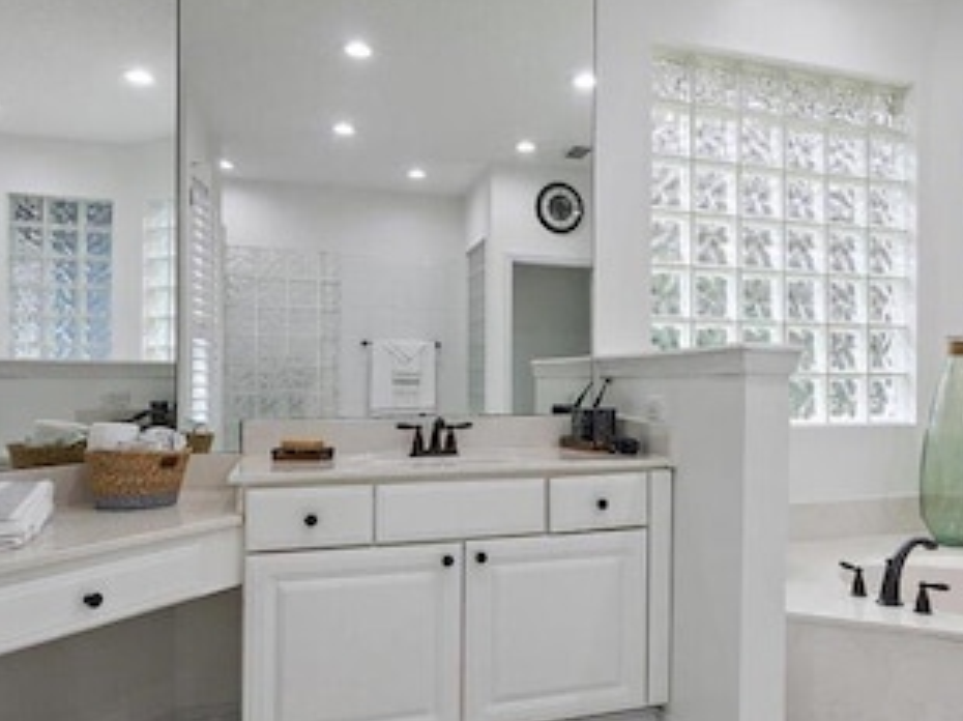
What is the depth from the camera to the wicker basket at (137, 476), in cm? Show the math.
Edges: (85, 480), (184, 480)
True size across the line of sight ≈ 23.9 cm
Size in the image = 184 - 85 = 99 px
Focal length ≈ 760 px
Depth = focal length * true size / size in the image = 760 * 23.9 / 99 = 183.5 cm
